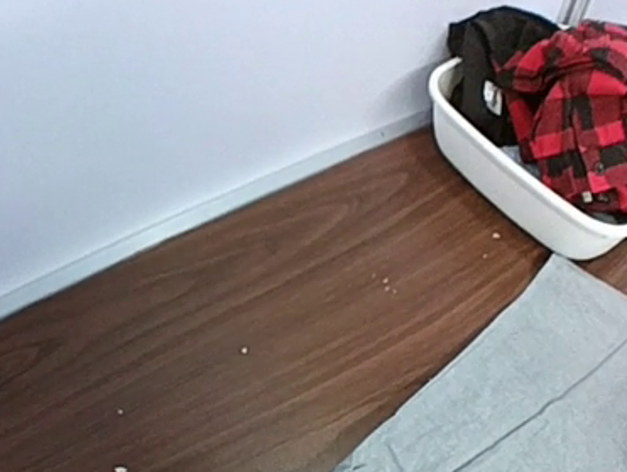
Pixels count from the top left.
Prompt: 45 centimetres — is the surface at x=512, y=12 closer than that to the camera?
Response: no

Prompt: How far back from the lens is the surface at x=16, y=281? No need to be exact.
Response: 46 centimetres

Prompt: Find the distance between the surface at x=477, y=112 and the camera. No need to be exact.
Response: 58 centimetres

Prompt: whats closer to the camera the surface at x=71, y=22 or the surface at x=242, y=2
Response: the surface at x=71, y=22

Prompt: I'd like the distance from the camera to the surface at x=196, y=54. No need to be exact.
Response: 44 centimetres

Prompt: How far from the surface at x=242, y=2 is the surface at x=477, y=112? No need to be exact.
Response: 28 centimetres

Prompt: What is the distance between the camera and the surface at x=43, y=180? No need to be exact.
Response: 42 centimetres

